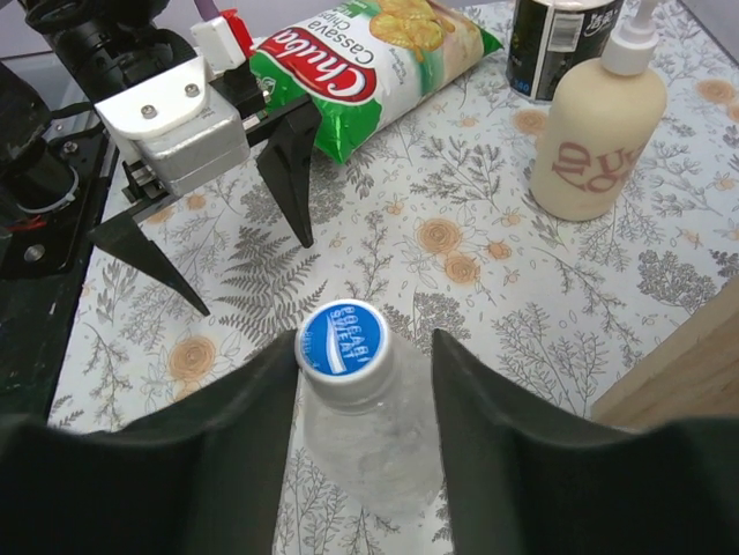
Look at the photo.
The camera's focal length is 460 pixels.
Query: How far away from the fingertips is the chips bag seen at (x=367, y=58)? [cm] Just the number.
Result: 36.7
Query: How far are the gripper fingertips from the bottle cap seen at (x=342, y=341)? [cm] Just the number.
Result: 2.0
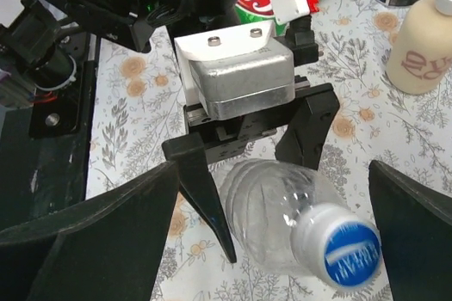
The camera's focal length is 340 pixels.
Query: How far away from the fingertips is the bottle cap seen at (x=336, y=244)? [cm] Just the number.
Result: 4.3
